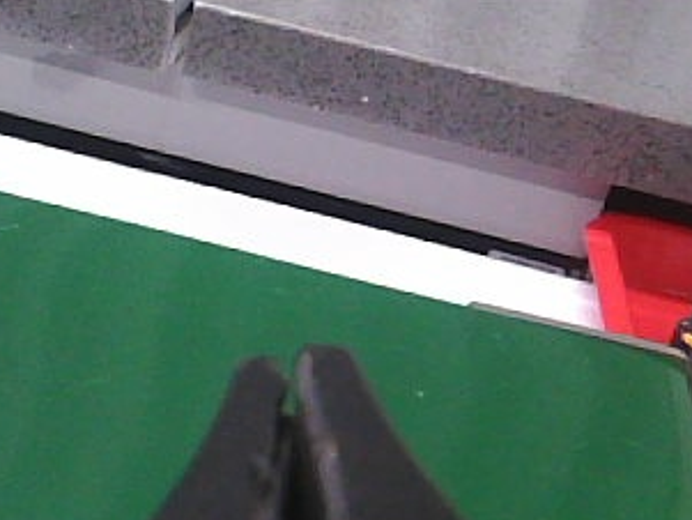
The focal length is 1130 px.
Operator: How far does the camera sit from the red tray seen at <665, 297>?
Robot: Estimated at 572 millimetres.
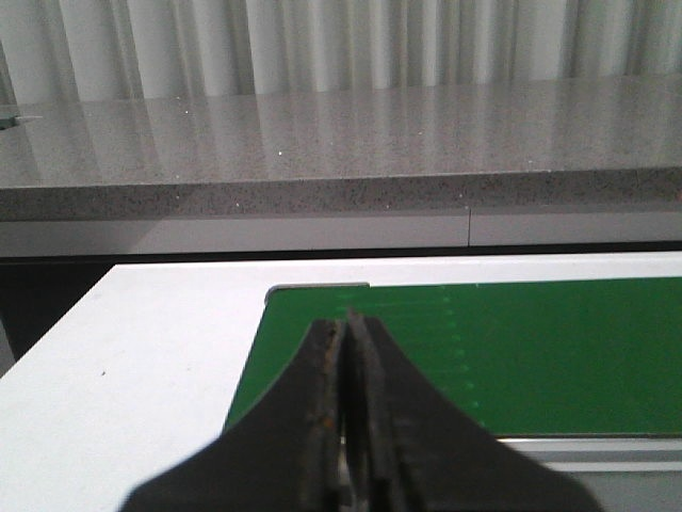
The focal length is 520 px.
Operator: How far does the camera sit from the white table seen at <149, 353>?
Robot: Estimated at 453 millimetres.
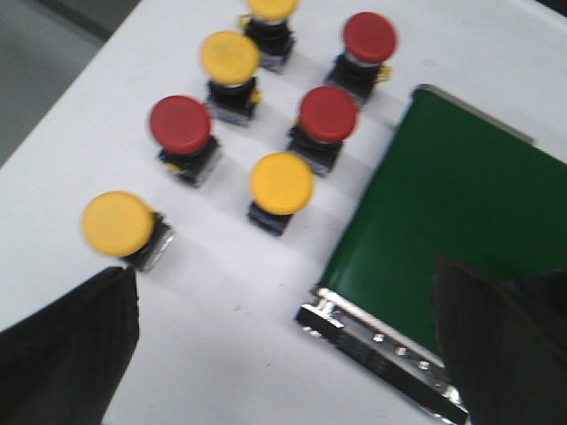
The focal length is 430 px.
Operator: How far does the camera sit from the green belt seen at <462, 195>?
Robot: Estimated at 269 millimetres.
